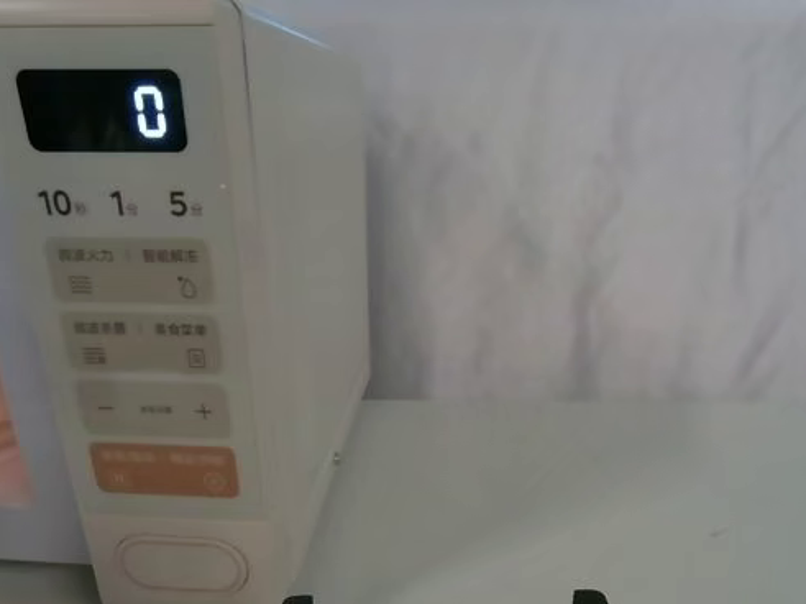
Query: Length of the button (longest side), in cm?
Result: Approx. 5.7 cm
